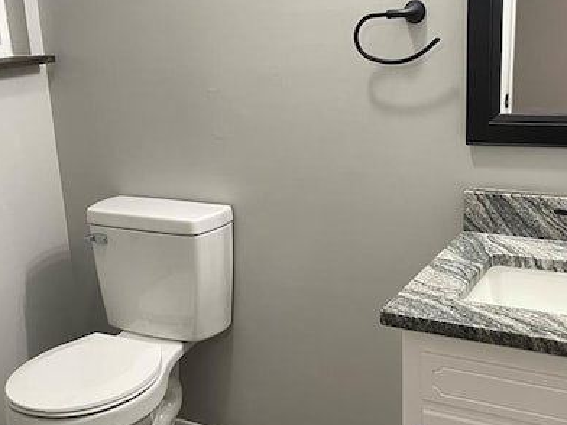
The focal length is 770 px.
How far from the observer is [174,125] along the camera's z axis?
7.43 ft

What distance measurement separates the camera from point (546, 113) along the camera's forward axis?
1.76 meters

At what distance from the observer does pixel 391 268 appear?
2042 mm

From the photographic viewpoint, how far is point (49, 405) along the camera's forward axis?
6.03ft

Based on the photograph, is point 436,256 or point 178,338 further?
point 178,338

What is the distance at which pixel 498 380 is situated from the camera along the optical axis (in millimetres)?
1405

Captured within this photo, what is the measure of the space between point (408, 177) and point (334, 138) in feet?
0.72

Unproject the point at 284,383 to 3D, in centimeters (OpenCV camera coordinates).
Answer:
(0, 52, 230)

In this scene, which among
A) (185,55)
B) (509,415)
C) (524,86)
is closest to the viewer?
(509,415)

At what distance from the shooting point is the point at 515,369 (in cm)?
138

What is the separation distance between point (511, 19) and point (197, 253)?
101cm

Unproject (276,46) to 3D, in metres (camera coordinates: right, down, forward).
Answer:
(-0.02, -0.44, 2.03)

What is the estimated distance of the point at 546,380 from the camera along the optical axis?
1.36 meters

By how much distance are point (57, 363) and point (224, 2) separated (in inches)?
42.6

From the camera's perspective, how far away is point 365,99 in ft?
6.42

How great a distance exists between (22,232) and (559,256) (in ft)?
5.20

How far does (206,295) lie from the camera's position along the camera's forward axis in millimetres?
2202

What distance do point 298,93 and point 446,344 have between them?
866 millimetres

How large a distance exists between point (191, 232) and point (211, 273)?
0.50 feet

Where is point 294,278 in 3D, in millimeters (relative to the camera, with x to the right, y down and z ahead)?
(31, 188, 2190)

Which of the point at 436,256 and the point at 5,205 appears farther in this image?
the point at 5,205

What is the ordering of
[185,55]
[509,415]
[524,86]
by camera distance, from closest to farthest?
[509,415] → [524,86] → [185,55]
